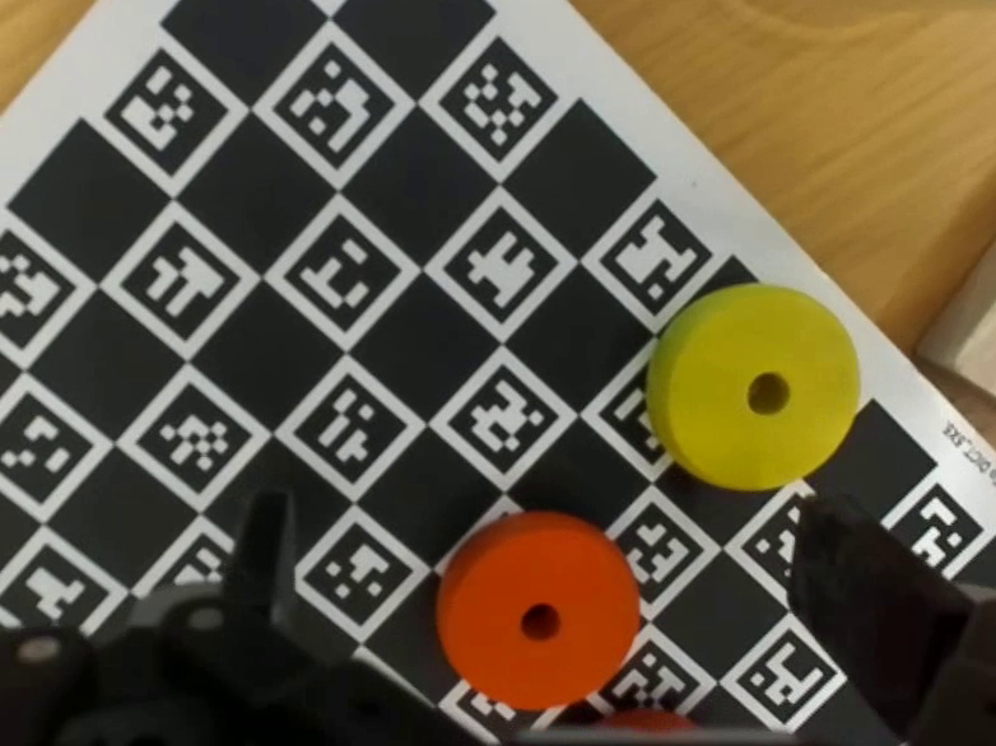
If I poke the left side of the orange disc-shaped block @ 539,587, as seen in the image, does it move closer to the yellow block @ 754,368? yes
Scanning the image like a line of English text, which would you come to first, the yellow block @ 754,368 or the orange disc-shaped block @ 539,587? the orange disc-shaped block
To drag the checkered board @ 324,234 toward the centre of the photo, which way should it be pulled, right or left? right
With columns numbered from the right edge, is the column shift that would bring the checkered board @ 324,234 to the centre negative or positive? negative
